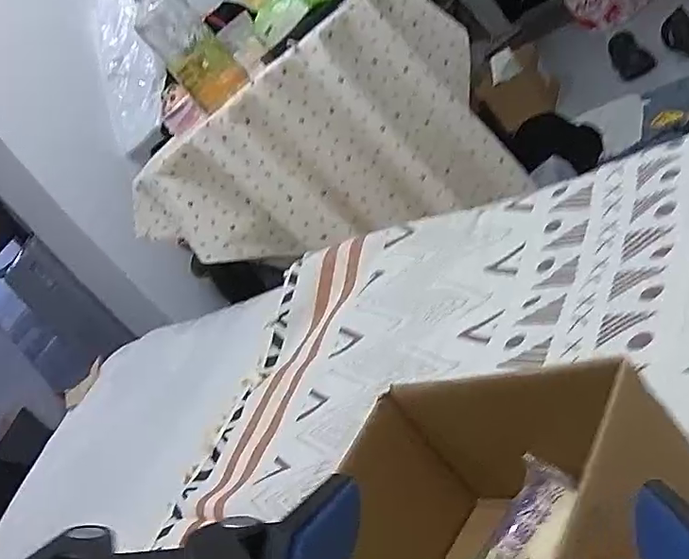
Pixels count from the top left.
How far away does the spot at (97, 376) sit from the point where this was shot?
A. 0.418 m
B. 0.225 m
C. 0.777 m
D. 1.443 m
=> D. 1.443 m
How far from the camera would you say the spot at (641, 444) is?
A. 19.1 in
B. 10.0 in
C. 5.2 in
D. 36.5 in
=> B. 10.0 in
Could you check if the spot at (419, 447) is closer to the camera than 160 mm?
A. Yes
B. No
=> B. No
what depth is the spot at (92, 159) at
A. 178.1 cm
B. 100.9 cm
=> A. 178.1 cm
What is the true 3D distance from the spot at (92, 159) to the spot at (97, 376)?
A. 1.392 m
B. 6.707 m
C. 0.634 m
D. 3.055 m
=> C. 0.634 m
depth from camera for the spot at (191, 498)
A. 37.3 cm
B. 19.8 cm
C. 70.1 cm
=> C. 70.1 cm
